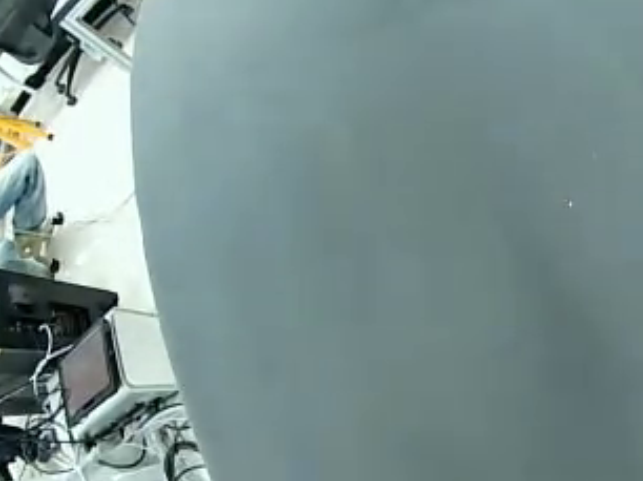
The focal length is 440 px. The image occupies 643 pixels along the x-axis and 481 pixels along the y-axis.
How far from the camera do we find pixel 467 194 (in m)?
0.268

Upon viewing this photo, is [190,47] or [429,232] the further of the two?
[190,47]

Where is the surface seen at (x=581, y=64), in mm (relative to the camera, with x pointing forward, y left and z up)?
(265, -169, 140)

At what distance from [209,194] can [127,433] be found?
1.060 meters

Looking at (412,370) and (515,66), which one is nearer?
(412,370)

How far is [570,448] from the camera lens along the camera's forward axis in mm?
195

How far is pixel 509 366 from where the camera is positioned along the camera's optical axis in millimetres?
225

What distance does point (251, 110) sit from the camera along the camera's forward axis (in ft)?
1.239

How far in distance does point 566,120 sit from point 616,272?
0.359 feet

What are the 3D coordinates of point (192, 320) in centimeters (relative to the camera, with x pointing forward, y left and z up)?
(33.8, 10.5, -5.6)

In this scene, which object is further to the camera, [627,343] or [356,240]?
[356,240]

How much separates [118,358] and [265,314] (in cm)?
89.3

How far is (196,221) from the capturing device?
365 millimetres

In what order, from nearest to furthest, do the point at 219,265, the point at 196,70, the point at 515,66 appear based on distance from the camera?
the point at 515,66 < the point at 219,265 < the point at 196,70

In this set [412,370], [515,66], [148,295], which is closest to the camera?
[412,370]

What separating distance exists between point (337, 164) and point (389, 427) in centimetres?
18.2

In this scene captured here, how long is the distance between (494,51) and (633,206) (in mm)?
156

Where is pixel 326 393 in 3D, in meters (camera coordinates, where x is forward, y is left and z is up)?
(0.270, -0.001, -0.096)

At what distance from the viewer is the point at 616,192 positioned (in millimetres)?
227

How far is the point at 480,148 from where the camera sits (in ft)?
0.899

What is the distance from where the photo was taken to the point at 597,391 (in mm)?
198

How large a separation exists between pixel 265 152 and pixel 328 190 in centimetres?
7.4

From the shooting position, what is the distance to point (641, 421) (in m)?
0.181
